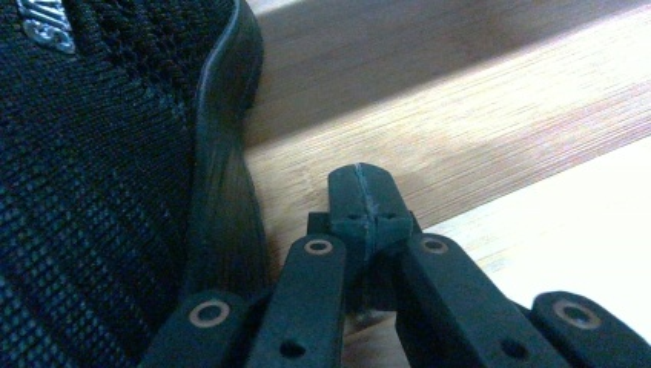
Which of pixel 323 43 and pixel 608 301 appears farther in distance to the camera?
pixel 323 43

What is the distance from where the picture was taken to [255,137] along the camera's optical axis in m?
0.141

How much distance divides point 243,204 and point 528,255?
0.088 metres

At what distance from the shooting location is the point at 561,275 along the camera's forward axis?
0.098 meters

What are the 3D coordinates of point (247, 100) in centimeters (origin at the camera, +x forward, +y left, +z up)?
(14.8, 3.4, 3.7)

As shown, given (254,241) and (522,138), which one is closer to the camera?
(254,241)

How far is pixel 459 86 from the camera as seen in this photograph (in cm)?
14.1

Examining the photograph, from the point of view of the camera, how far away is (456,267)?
0.065m

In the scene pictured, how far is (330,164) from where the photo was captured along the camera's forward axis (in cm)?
12.8

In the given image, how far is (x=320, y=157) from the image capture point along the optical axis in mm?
131

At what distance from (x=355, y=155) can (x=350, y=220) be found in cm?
5.6

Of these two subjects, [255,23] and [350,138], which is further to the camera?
[255,23]

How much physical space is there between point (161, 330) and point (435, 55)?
15.1 cm

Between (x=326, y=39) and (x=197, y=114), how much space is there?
0.103 meters

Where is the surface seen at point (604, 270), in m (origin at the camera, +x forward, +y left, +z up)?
(0.097, -0.082, -0.025)

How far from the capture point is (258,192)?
0.414ft

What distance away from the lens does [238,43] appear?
0.432 feet

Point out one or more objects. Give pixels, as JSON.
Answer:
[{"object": "black mesh shoe", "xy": [99, 154]}]
